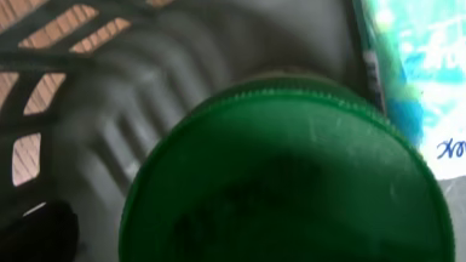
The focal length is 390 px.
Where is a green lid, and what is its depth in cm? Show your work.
Location: (286, 208)
Opposite edges: (130, 189), (438, 188)
Apparent size = √((438 - 130)² + (189 - 188)²) = 308 px
Physical size ≈ 5.9 cm
Depth = focal length · physical size / apparent size = 390 · 5.9 / 308 = 7.5 cm
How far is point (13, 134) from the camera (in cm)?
13.0
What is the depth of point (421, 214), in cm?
7.5
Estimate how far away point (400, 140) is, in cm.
7.5
